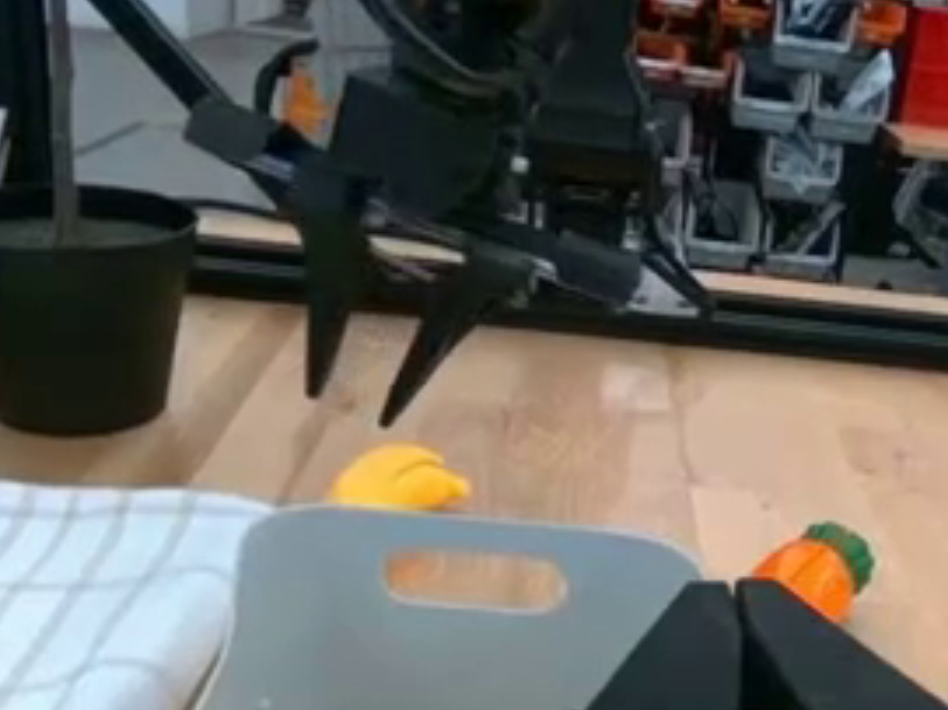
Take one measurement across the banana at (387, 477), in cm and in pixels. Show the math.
Physical size ≈ 4.8 cm
Edge pixels: (341, 477), (460, 477)
Size in the image = 460 - 341 = 119 px
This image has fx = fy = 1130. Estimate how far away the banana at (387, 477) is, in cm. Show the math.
Distance from the camera = focal length * physical size / size in the image = 1130 * 4.8 / 119 = 45.6 cm
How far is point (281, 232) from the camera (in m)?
0.771
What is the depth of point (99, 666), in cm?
34.8
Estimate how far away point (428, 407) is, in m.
0.595
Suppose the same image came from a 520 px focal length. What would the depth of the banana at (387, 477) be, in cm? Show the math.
Distance from the camera = focal length * physical size / size in the image = 520 * 4.8 / 119 = 21.0 cm
